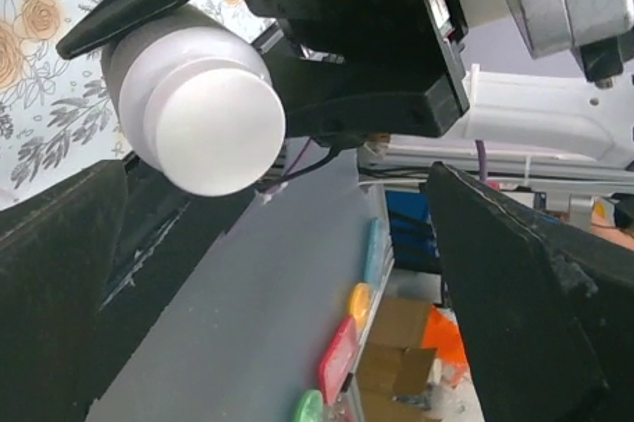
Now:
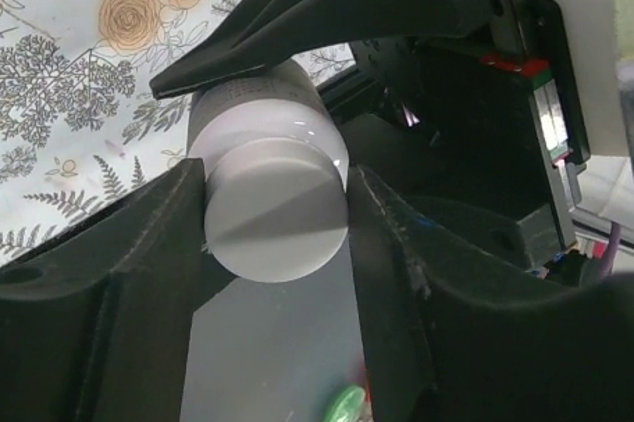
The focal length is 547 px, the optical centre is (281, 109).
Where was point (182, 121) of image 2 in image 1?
[71, 153]
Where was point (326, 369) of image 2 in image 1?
[279, 382]
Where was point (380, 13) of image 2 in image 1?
moved
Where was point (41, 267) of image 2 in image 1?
on the gripper
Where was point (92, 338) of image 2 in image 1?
on the gripper
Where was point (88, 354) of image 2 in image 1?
on the gripper
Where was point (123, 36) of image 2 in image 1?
out of view
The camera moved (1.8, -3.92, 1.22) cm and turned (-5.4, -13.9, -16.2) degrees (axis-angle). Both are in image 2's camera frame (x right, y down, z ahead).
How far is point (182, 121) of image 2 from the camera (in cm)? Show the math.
Match in image 1: (71, 153)
Lens distortion: small
Without the rotation = (71, 153) rotated by (5.4, 13.9, 16.2) degrees = (215, 62)
Disparity in y = 62 - 121 = -59 px
Pixels from centre = 62 - 109 = -47 px
Depth = (focal length × move down - pixels from centre × move ahead) / disparity = (547 × (-3.92) - (-47) × 1.22) / (-59) = (-2144.24 - (-57.34)) / (-59) = -2086.9 / (-59) = 35.4 cm
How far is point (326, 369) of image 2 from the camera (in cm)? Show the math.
Match in image 1: (279, 382)
Lens distortion: small
Without the rotation = (279, 382) rotated by (5.4, 13.9, 16.2) degrees = (342, 331)
Disparity in y = 331 - 369 = -38 px
Pixels from centre = 331 - 109 = 222 px
Depth = (focal length × move down - pixels from centre × move ahead) / disparity = (547 × (-3.92) - 222 × 1.22) / (-38) = (-2144.24 - 270.84) / (-38) = -2415.08 / (-38) = 63.6 cm
